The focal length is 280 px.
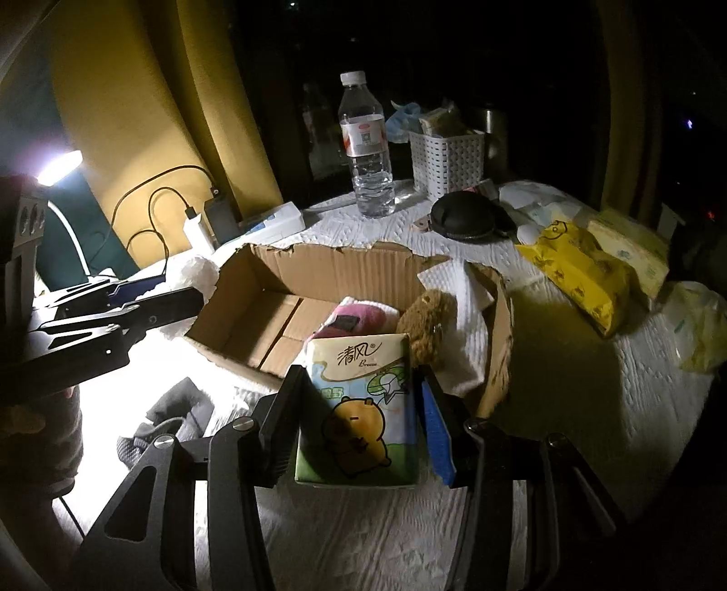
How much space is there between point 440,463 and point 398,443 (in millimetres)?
20

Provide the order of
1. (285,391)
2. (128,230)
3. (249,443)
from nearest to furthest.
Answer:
(249,443)
(285,391)
(128,230)

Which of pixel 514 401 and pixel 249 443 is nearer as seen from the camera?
pixel 249 443

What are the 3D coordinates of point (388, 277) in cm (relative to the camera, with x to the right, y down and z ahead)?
(2.5, -1.7, 24.9)

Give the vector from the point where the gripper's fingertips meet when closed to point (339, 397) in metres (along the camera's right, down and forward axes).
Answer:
(-0.009, 0.002, -0.027)

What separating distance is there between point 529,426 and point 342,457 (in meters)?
0.166

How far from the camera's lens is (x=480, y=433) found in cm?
7.0

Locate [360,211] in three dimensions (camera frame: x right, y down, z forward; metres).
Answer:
(-0.001, -0.135, 0.428)

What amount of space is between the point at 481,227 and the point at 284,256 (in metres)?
0.234

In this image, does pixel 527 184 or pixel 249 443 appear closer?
pixel 249 443

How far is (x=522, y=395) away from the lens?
0.628 feet

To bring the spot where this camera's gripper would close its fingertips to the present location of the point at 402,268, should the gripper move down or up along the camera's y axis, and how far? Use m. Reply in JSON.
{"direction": "up", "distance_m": 0.060}

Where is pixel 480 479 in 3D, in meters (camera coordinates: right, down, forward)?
(0.029, 0.045, 0.053)

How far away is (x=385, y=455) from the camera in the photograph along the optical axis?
0.086 m

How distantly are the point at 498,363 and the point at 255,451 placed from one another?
5.81 inches

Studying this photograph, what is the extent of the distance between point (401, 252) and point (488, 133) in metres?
0.336

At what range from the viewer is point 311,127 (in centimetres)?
53.2

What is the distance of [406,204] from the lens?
0.437 metres

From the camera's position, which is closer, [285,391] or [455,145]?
[285,391]

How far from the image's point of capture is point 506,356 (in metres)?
0.149

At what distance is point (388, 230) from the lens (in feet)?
1.260

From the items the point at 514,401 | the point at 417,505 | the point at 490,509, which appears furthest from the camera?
the point at 514,401

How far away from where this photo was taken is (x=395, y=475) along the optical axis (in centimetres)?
8.2

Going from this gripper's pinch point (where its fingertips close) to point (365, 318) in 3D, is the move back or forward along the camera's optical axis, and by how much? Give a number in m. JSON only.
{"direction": "forward", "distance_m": 0.093}

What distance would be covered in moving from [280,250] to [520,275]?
0.268 metres

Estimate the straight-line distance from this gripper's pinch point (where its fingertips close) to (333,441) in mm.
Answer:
42

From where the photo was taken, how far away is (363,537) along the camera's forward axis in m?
0.137
